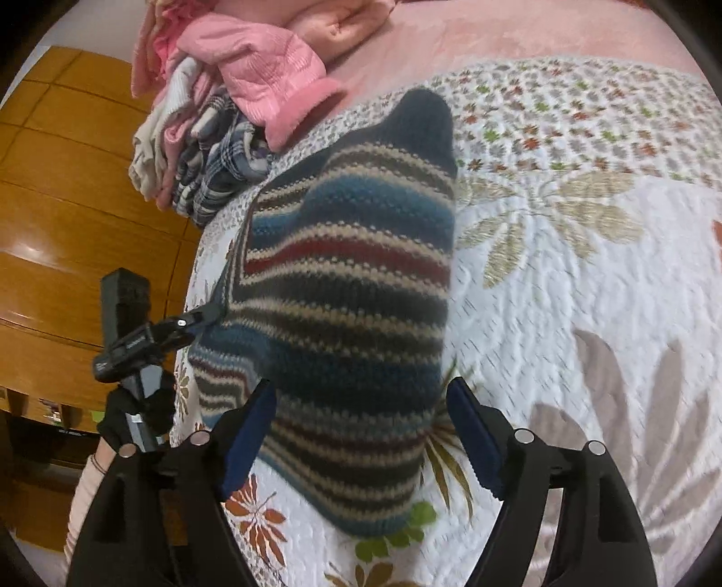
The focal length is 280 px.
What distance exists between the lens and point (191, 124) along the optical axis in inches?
14.44

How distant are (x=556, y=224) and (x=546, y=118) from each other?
0.097 metres

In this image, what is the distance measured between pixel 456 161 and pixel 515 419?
0.618 ft

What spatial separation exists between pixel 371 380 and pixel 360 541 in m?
0.164

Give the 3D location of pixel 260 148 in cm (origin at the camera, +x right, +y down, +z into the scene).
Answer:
(-17.8, -27.8, 40.7)

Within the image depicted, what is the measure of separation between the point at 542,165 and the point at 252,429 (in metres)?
0.225

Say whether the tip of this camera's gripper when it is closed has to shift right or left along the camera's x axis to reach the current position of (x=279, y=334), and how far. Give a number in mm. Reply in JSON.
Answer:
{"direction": "left", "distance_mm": 47}

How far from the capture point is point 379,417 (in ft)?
0.421

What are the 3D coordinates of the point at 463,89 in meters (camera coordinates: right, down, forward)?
(0.099, -0.210, 0.192)

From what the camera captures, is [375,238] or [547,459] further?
[375,238]

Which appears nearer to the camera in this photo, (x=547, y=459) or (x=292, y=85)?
(x=547, y=459)

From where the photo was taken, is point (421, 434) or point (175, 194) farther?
point (175, 194)

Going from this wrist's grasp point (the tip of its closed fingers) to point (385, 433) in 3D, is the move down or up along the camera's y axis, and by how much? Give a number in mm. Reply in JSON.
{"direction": "down", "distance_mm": 27}

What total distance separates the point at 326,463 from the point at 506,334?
12.8 cm

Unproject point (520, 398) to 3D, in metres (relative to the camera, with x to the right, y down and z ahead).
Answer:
(0.093, 0.054, 0.136)

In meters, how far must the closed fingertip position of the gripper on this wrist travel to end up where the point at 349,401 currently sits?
0.012

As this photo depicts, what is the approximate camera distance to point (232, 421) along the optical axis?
8.5 centimetres

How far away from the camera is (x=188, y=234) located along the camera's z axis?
56.61 inches

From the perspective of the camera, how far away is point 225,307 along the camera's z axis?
252 mm

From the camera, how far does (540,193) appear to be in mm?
142

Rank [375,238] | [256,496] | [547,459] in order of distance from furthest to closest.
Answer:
[256,496], [375,238], [547,459]

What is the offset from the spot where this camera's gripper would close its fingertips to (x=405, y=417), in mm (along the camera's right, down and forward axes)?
(22, 19, 2)

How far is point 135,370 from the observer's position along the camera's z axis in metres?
0.203

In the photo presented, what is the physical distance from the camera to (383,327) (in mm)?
130

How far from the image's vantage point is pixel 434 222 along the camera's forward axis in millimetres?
137

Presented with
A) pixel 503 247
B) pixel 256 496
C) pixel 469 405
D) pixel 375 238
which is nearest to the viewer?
pixel 469 405

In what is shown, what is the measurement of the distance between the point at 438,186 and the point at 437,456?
0.164 meters
